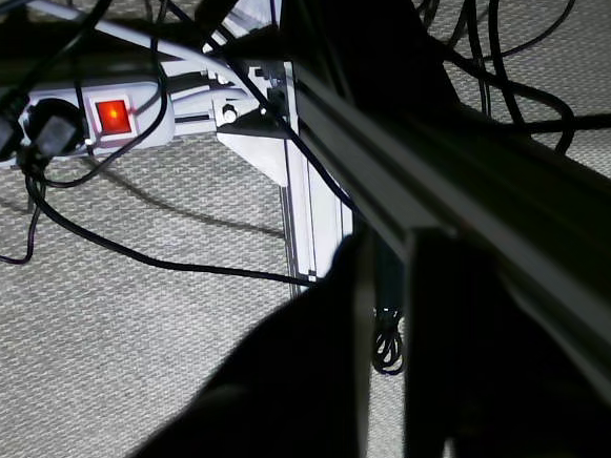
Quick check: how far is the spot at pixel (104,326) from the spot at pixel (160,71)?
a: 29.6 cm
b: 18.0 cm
a
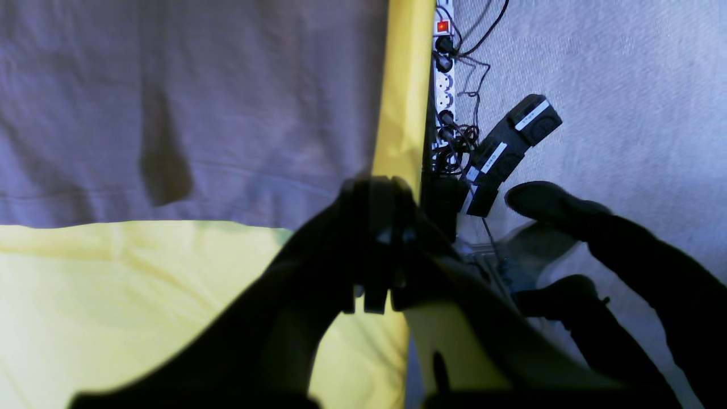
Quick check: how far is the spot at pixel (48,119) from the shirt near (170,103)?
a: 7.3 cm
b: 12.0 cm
a
